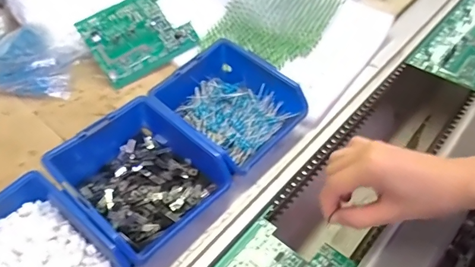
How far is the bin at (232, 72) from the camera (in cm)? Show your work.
Edge pixels: (192, 59), (279, 141)
Physical span: about 12.9 cm
Apparent span = sqrt((279 - 192)^2 + (141 - 59)^2) = 120 px
Focal length: about 400 px
Distance from the camera = focal length * physical span / apparent span = 400 * 12.9 / 120 = 43.0 cm
